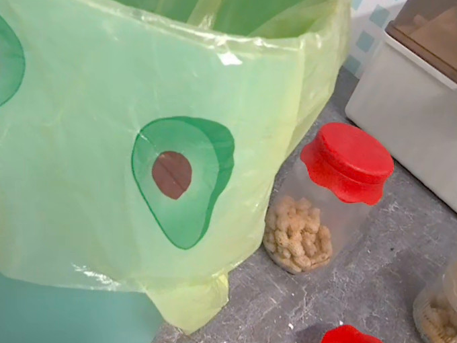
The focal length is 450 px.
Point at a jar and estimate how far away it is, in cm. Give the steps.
Position in the image: (333, 185)
Edge pixels: (286, 269), (364, 132)
Size in pixels = √((364 - 286)² + (269 - 132)²) = 158 px
True size ≈ 13.8 cm
Distance = focal length · true size / size in pixels = 450 · 13.8 / 158 = 39.3 cm
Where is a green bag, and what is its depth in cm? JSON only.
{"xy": [99, 91], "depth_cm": 14.5}
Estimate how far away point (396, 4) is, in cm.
79.5
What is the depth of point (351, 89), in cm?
77.3
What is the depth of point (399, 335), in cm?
41.4
